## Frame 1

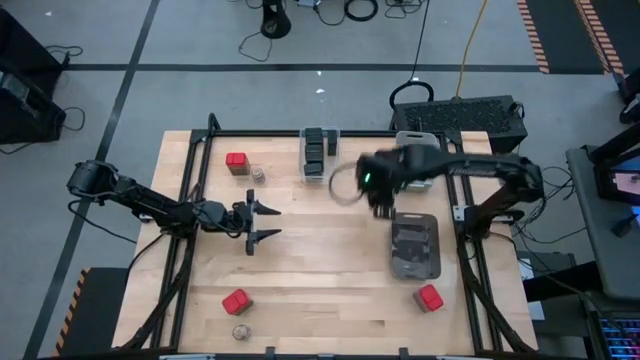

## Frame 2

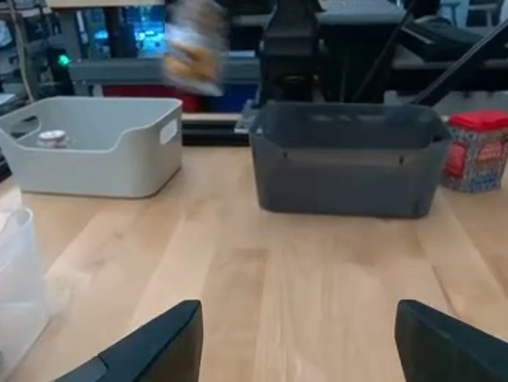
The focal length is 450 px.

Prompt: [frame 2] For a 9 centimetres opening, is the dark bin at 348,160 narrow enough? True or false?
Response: False.

